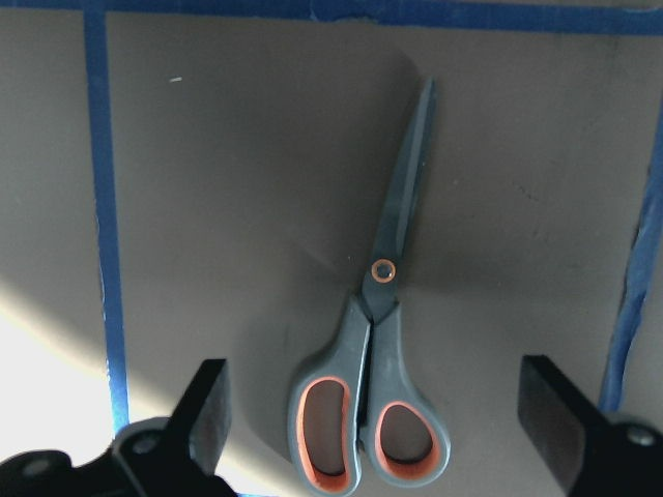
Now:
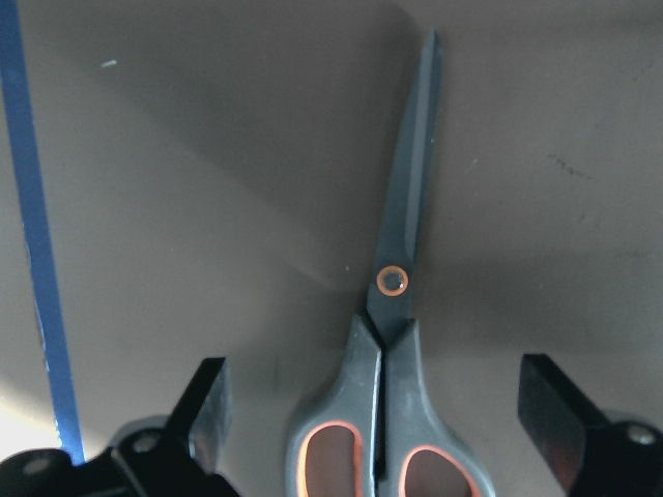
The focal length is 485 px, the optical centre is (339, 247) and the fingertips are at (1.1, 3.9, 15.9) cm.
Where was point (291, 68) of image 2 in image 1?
[318, 96]
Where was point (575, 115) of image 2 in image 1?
[536, 153]
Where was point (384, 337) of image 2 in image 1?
[373, 314]
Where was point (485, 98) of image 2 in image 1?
[467, 134]
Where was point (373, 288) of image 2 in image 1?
[368, 275]
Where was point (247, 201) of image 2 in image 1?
[274, 198]
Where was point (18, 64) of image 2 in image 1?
[102, 72]
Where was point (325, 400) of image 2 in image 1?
[323, 360]
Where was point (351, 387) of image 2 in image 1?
[344, 351]
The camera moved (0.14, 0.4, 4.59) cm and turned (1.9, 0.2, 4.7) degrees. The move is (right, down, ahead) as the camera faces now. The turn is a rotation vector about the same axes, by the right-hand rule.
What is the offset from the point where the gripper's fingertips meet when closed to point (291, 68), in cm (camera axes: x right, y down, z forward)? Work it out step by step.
Same point in image 1: (318, 96)
Lens distortion: small
Corrected for the turn = (318, 96) rotated by (-1.9, -0.2, -4.7) degrees = (305, 116)
Parallax in y = 116 - 68 = 48 px
Pixels from centre = 116 - 247 = -131 px
Depth = (focal length × move down - pixels from centre × move ahead) / parallax = (485 × 0.4 - (-131) × 4.59) / 48 = (194 - (-601.29)) / 48 = 795.29 / 48 = 16.6 cm
Right of the camera = (x - centre x) × depth / focal length = (291 - 339) × 16.6 / 485 = -1.6 cm
Down from the camera = (y - centre y) × depth / focal length = (68 - 247) × 16.6 / 485 = -6.1 cm
Offset = (right, down, depth) - fingertips = (-1.6, -6.1, 16.6) - (1.1, 3.9, 15.9) = (-2.7, -10.0, 0.7) cm
Would the fingertips close on that exact spot? no
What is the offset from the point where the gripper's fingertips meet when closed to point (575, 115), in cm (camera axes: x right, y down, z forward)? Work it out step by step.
Same point in image 1: (536, 153)
Lens distortion: small
Corrected for the turn = (536, 153) rotated by (-1.9, -0.2, -4.7) degrees = (525, 154)
Parallax in x = 525 - 575 = -50 px
Pixels from centre = 525 - 339 = 186 px
Depth = (focal length × move right - pixels from centre × move ahead) / parallax = (485 × 0.14 - 186 × 4.59) / (-50) = (67.9 - 853.74) / (-50) = -785.84 / (-50) = 15.7 cm
Right of the camera = (x - centre x) × depth / focal length = (575 - 339) × 15.7 / 485 = 7.6 cm
Down from the camera = (y - centre y) × depth / focal length = (115 - 247) × 15.7 / 485 = -4.3 cm
Offset = (right, down, depth) - fingertips = (7.6, -4.3, 15.7) - (1.1, 3.9, 15.9) = (6.5, -8.2, -0.2) cm
Would the fingertips close on that exact spot? no
